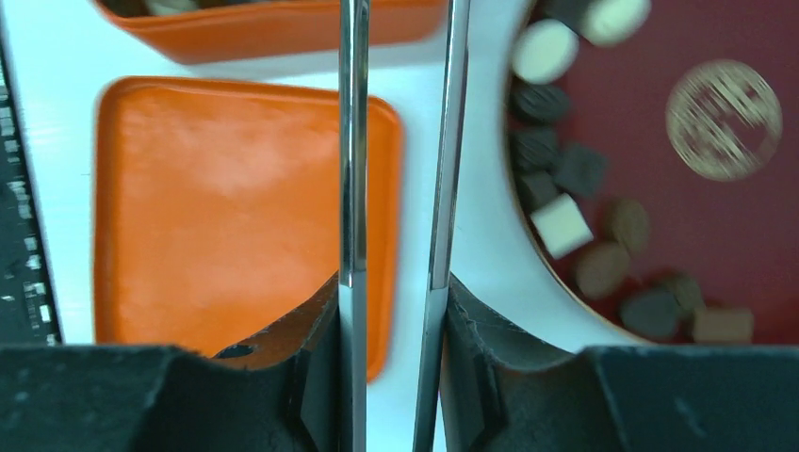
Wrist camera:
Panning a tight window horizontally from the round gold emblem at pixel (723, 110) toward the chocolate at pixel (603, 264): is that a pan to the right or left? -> left
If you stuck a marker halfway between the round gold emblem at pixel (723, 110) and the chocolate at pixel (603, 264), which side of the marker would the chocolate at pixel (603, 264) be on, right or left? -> left
